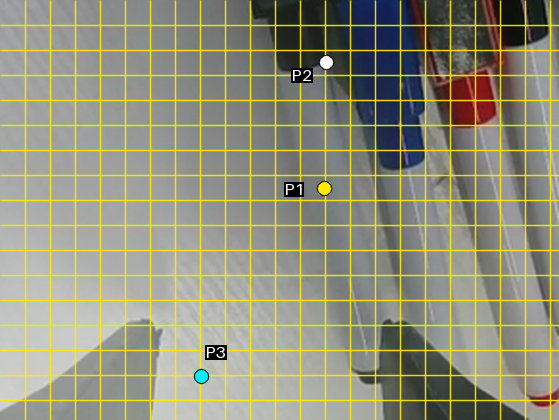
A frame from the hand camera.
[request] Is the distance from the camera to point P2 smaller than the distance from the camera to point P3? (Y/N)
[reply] Y.
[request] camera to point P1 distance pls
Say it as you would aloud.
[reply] One hundred forty-seven millimetres.
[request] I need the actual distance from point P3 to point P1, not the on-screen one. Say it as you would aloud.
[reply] Fifty-four millimetres.
